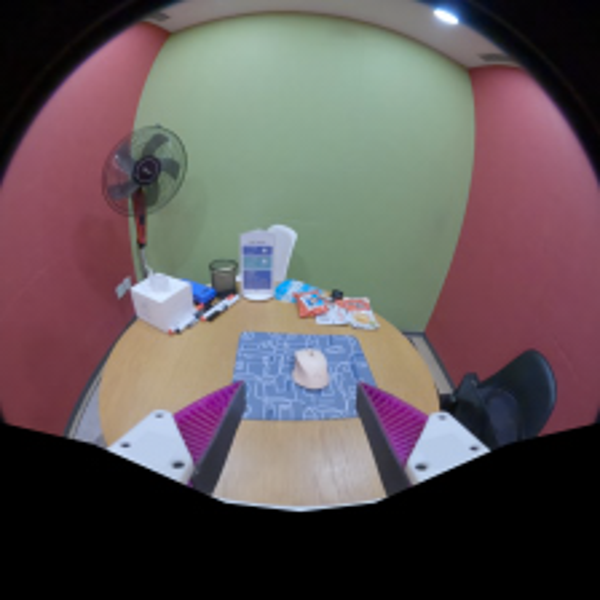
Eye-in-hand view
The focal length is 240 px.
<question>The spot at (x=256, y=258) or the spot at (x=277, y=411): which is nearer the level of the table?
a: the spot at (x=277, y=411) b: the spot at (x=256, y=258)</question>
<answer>a</answer>
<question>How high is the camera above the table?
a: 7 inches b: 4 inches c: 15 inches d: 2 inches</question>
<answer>c</answer>
